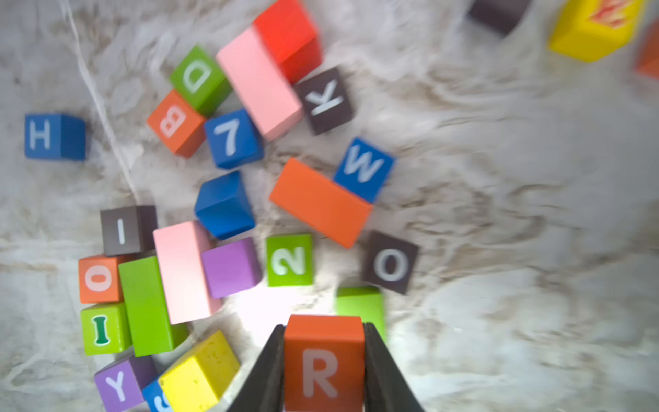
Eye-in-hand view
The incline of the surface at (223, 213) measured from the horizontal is 40 deg.
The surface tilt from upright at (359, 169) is 90 deg.
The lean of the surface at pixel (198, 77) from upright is 89 deg.
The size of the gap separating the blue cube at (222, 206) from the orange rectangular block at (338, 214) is 17mm.
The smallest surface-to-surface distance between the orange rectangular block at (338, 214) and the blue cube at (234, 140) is 17mm.
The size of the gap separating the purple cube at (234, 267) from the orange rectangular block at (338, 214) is 28mm.
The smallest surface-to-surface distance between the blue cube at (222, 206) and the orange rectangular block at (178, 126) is 20mm.
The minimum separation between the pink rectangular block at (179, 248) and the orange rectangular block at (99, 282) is 20mm.
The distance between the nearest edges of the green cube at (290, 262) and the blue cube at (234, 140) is 47mm.
